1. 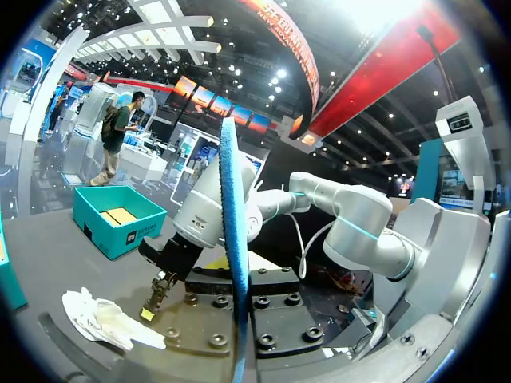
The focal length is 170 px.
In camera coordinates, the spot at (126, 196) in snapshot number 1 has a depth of 75cm.
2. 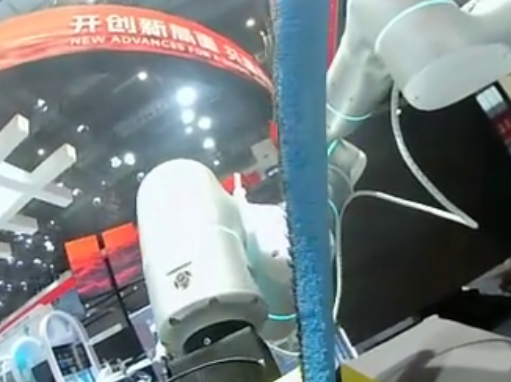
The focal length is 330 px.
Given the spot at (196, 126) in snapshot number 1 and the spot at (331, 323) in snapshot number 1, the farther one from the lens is the spot at (196, 126) in snapshot number 1.
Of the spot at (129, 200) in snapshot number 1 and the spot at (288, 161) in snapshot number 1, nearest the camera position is the spot at (129, 200) in snapshot number 1.
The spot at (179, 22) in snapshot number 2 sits 431cm from the camera.
